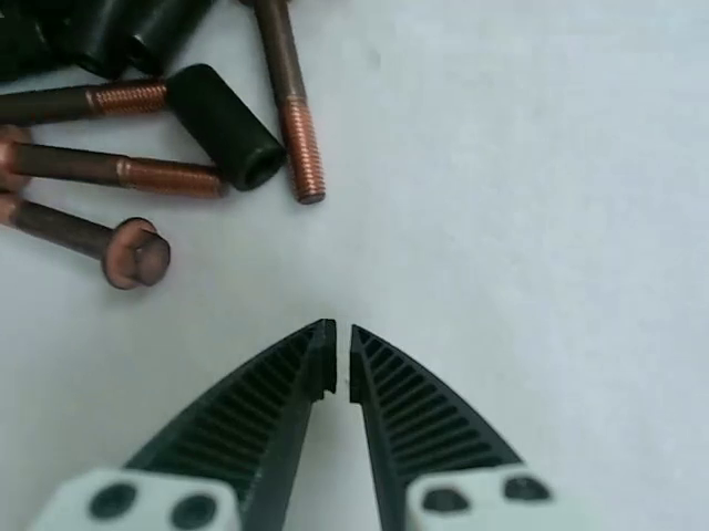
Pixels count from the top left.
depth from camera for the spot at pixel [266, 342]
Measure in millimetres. The camera is 145 millimetres from the spot at pixel [266, 342].
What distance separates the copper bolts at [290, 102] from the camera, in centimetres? I'd say 15.1 centimetres.
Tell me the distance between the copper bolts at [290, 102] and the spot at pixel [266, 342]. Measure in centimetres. They're about 7.2 centimetres apart.
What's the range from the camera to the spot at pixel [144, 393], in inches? Roughly 5.7 inches from the viewpoint.
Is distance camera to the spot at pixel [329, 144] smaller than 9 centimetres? nope
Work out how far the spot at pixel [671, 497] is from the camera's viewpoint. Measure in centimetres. 13.0 centimetres, roughly.
